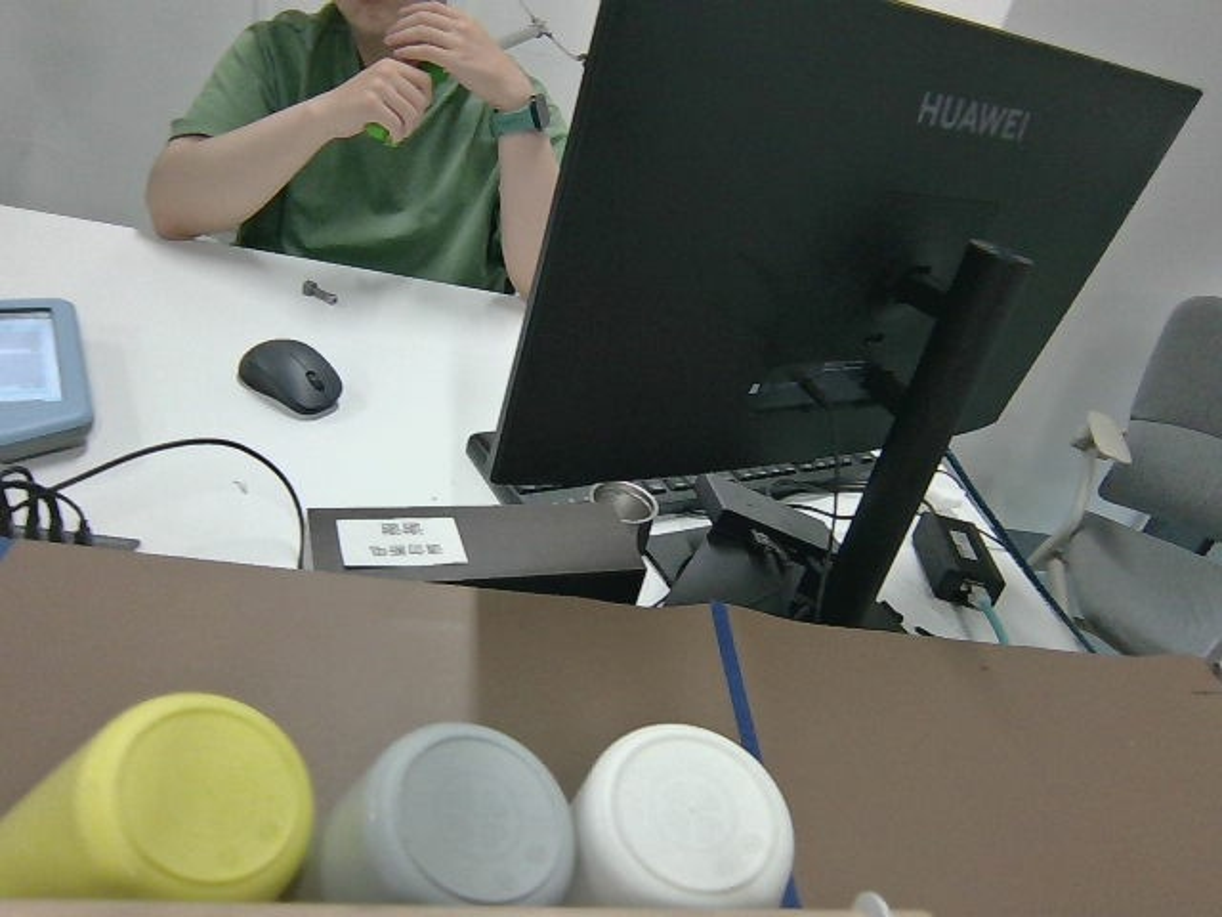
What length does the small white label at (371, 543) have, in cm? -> I'd say 7.9 centimetres.
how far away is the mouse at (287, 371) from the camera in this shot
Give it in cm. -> I'd estimate 81.7 centimetres.
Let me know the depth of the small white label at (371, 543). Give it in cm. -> About 58.4 centimetres.
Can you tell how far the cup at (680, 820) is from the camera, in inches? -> That's 9.0 inches.
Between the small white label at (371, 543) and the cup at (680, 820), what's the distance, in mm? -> Close to 399 millimetres.
